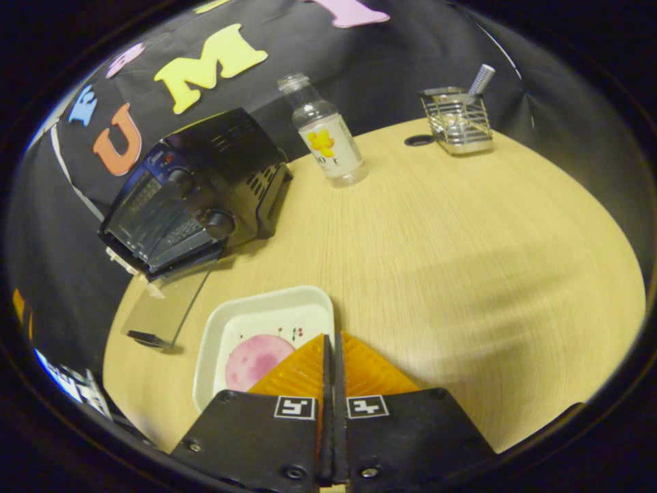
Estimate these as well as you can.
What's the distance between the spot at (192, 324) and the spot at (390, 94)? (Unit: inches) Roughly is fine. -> It's about 28 inches.
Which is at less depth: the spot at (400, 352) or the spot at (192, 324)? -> That would be the spot at (400, 352).
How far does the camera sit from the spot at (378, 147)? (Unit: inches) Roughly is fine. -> Roughly 14 inches.
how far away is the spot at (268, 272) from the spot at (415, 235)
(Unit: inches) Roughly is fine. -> Around 6 inches.
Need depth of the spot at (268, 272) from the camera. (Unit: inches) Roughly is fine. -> Estimated at 10 inches.
